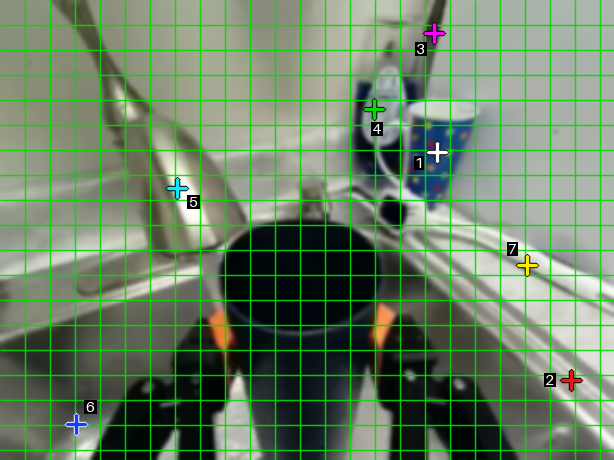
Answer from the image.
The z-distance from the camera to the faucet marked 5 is 14.4 centimetres.
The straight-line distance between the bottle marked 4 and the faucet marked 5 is 38.2 centimetres.
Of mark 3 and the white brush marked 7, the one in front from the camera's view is the white brush marked 7.
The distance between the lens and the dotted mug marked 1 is 39.8 centimetres.
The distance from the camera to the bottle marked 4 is 44.9 centimetres.
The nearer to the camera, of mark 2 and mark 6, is mark 2.
